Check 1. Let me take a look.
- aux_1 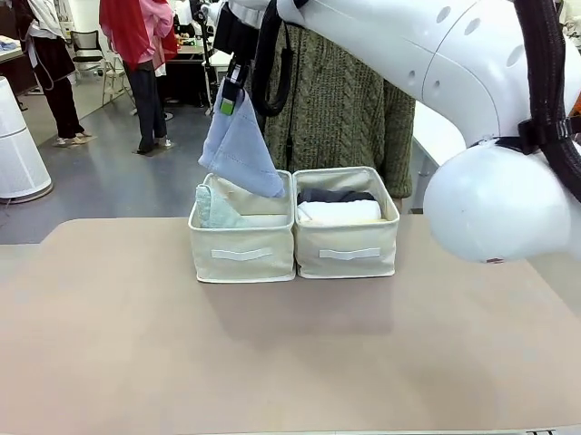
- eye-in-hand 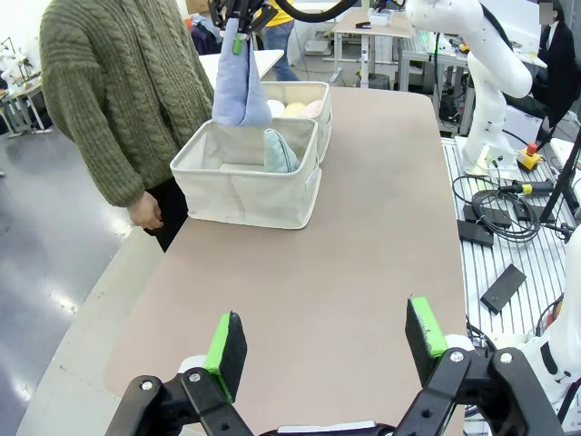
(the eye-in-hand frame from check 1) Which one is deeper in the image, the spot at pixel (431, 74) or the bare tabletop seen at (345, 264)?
The spot at pixel (431, 74).
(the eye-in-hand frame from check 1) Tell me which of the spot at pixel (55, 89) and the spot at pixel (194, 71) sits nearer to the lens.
The spot at pixel (55, 89).
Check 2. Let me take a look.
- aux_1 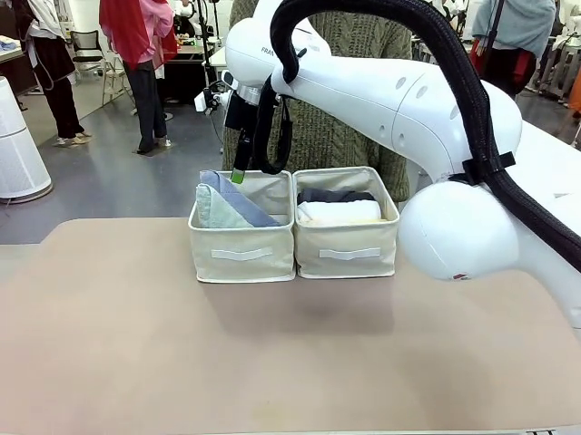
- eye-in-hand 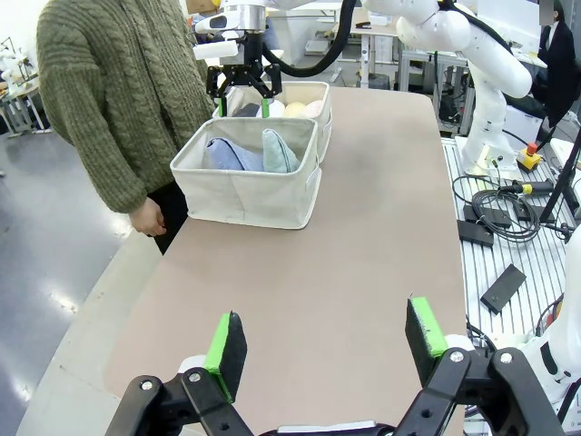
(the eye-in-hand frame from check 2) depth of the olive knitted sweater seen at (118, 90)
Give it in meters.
Around 0.63 m.
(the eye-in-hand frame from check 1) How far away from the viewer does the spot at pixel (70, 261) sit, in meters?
Around 1.93 m.
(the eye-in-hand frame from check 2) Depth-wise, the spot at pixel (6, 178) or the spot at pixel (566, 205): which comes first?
The spot at pixel (566, 205).
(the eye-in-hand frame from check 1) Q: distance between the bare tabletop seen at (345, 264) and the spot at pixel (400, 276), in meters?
Around 0.11 m.
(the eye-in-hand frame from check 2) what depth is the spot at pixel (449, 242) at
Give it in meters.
Around 0.61 m.
